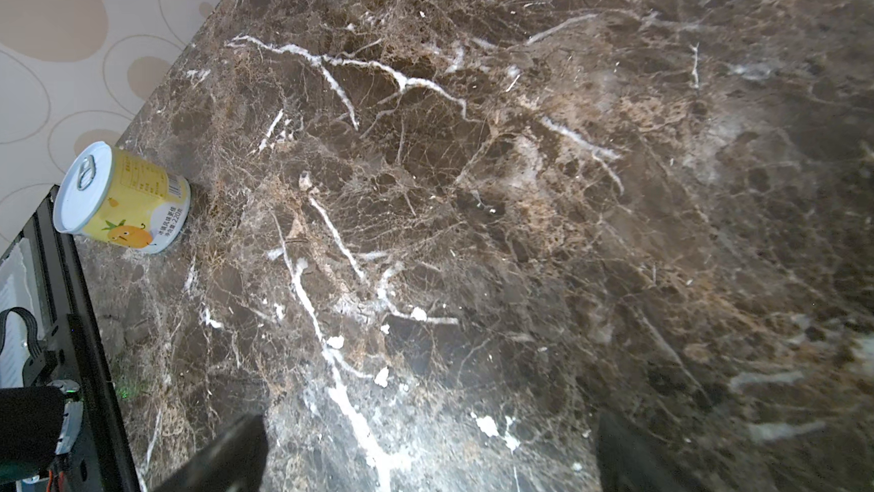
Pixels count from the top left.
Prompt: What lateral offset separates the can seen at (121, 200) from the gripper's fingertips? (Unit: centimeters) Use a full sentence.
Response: The horizontal offset in the image from the tool tip to the can seen at (121, 200) is 24.1 centimeters left.

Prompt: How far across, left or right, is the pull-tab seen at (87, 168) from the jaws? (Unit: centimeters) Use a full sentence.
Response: To line the gripper up with the pull-tab seen at (87, 168), it needs to move 28.2 centimeters left.

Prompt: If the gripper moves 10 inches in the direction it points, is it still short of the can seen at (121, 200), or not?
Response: No

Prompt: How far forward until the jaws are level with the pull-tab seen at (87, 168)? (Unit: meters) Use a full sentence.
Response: Moving straight along its axis, the tool tip reaches the level of the pull-tab seen at (87, 168) after 0.217 meters.

